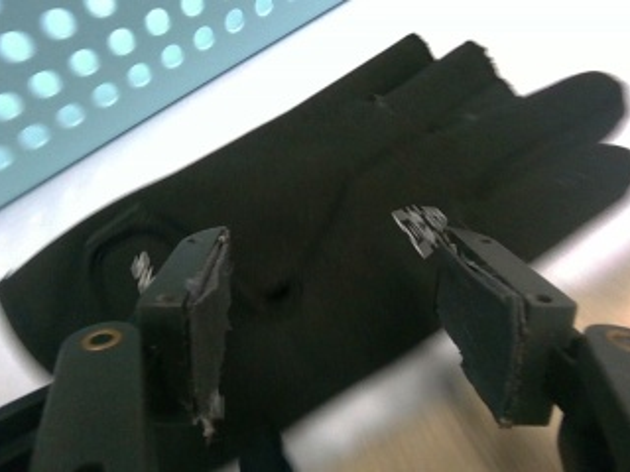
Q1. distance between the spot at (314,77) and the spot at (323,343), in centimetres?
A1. Roughly 11.6 cm.

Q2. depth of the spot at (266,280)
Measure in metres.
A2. Roughly 0.128 m.

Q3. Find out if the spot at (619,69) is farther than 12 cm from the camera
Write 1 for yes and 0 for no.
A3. 1

